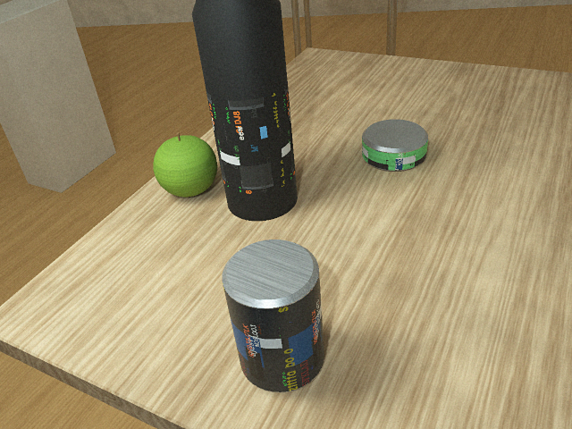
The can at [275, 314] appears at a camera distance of 0.375 metres.
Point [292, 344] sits 0.399 metres from the camera.
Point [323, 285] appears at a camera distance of 0.532 metres.
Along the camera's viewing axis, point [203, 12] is 0.491 metres out.
